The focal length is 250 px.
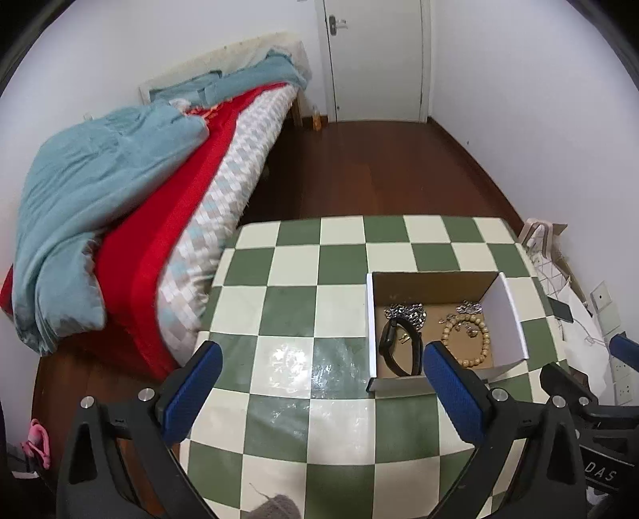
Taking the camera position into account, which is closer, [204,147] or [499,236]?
[499,236]

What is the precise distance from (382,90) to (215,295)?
215.4 centimetres

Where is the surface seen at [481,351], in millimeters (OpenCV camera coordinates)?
(208, 105, 258)

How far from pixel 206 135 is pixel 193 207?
41.7 cm

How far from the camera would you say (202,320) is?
1.080 feet

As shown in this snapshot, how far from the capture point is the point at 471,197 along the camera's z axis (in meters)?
1.13

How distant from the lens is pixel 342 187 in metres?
1.24

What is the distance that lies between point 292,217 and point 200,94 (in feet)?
4.54

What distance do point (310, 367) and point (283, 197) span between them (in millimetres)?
1087

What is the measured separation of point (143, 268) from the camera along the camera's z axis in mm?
339

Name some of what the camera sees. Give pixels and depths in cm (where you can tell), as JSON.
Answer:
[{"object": "box", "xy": [507, 319], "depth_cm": 22.5}, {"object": "wristband", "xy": [399, 347], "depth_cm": 28.0}, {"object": "white door", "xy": [376, 60]}]

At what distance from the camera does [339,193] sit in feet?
3.95

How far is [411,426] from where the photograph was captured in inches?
8.67

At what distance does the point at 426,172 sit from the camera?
50.90 inches

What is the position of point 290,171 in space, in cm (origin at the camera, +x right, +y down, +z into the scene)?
(-18.9, -60.4, 139.5)

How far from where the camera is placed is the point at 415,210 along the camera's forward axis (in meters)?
1.08

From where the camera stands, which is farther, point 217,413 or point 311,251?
point 311,251

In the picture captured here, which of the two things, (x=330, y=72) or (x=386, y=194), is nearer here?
(x=386, y=194)
